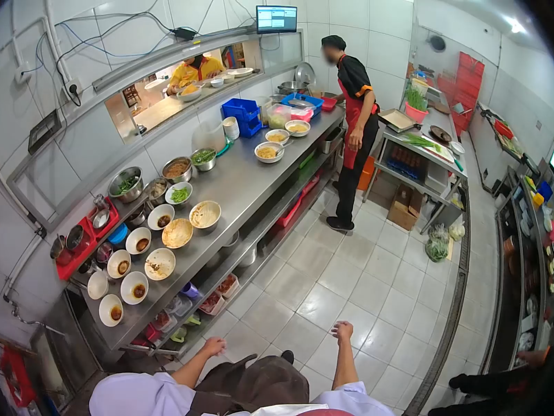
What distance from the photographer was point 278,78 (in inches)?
62.47

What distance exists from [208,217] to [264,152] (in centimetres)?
49.5

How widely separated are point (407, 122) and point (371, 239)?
106.2 cm

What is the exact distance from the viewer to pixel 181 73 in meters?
1.381

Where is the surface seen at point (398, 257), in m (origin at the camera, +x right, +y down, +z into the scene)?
(1.095, 0.434, 1.650)

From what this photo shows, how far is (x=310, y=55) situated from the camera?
5.674 ft

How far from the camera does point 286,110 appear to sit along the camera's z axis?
1.403 metres

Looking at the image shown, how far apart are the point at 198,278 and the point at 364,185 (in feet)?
5.492

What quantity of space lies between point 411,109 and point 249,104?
1.397 m

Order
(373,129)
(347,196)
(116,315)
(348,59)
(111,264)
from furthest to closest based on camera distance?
(347,196) > (373,129) > (348,59) > (111,264) > (116,315)

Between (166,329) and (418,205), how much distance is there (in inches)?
86.91

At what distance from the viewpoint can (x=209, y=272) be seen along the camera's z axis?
1.123m

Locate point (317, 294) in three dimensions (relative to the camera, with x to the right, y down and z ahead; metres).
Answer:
(0.319, 0.663, 1.529)

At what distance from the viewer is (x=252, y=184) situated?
1.175 m

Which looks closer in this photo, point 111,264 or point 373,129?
point 111,264

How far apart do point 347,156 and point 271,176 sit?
1.878 ft

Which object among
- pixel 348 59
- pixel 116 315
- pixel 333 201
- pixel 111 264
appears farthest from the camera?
pixel 333 201

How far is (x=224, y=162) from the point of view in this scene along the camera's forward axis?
4.418ft

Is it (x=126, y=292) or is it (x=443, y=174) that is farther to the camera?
(x=443, y=174)

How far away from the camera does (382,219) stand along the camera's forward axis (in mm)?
1883

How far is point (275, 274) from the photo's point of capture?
64.57 inches

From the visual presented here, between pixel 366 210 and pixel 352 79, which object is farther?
pixel 366 210

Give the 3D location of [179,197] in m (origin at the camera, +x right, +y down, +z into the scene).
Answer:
(-0.512, -0.055, 1.037)
